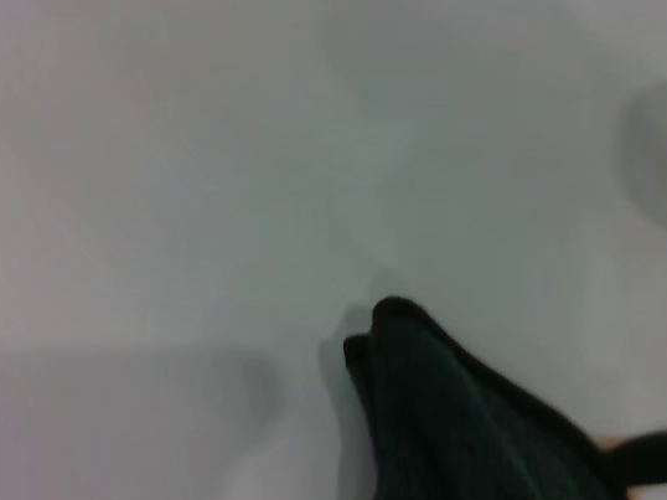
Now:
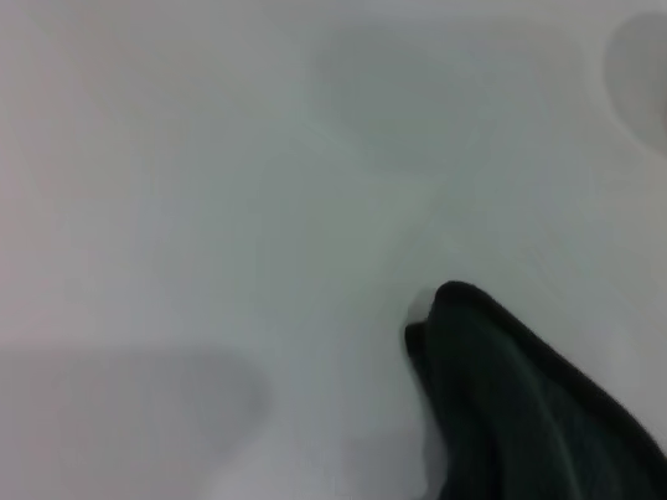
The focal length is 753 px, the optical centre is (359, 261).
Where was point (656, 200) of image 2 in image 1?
out of view
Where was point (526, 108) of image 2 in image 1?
[543, 210]
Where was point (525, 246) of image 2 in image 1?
[558, 359]
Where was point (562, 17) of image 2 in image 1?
[569, 104]
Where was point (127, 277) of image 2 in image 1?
[175, 458]
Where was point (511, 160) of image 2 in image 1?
[534, 269]
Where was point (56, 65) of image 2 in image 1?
[82, 246]
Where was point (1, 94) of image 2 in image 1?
[34, 287]
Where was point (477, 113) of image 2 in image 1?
[496, 223]
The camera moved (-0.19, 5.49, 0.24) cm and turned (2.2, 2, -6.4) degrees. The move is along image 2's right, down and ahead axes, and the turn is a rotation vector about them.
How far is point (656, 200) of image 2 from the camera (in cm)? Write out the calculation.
Match in image 1: out of view, so can't triangulate
Estimated depth ≈ 27.7 cm
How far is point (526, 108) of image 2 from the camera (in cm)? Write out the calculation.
Match in image 1: (543, 210)
Lens distortion: small
Without the rotation = (543, 210) rotated by (-2.2, -2, 6.4) degrees = (518, 258)
Disparity in y = 258 - 108 = 150 px
Pixels from centre = 258 - 261 = -3 px
Depth = (focal length × move down - pixels from centre × move ahead) / disparity = (753 × 5.49 - (-3) × 0.24) / 150 = (4133.97 - (-0.72)) / 150 = 4134.69 / 150 = 27.6 cm
